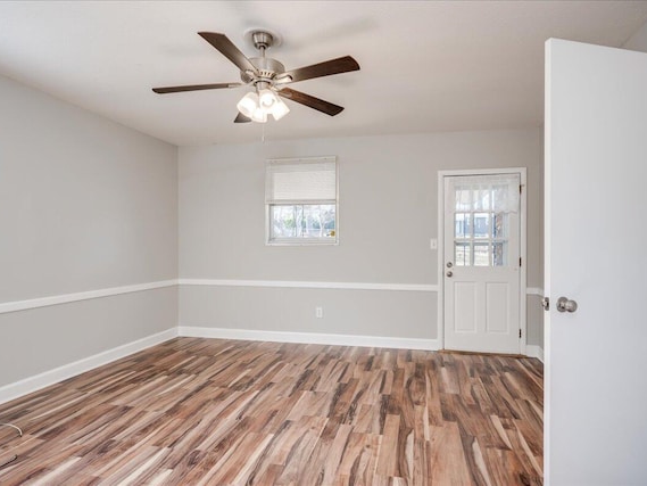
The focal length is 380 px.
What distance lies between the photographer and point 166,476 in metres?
1.98

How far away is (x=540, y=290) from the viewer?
408 cm

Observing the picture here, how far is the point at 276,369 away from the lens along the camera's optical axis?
12.0ft

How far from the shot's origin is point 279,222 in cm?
479

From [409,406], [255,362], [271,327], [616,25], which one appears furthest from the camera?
[271,327]

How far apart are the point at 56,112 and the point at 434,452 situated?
155 inches

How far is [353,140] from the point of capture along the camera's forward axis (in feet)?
14.9

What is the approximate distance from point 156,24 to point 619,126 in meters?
2.38

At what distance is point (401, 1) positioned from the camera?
196 centimetres

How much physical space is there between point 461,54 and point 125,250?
145 inches

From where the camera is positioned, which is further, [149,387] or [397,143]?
[397,143]

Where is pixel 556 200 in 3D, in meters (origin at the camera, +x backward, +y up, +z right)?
(-1.57, 0.17, 0.95)

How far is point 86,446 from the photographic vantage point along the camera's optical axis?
2258 mm

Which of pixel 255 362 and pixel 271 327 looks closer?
pixel 255 362

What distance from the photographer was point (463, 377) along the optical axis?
3.52 metres

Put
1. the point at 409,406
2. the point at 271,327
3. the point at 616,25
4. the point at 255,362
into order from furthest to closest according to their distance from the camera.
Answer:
the point at 271,327 > the point at 255,362 > the point at 409,406 > the point at 616,25

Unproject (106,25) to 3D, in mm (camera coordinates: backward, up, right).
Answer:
(-2173, 1252, -1252)

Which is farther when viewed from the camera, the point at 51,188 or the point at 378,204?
the point at 378,204

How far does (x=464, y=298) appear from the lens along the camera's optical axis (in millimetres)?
4308

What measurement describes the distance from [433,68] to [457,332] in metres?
2.85

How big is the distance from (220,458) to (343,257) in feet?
9.03

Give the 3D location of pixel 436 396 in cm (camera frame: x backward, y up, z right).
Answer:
(-306, -123, 90)

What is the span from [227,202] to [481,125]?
3.10 meters
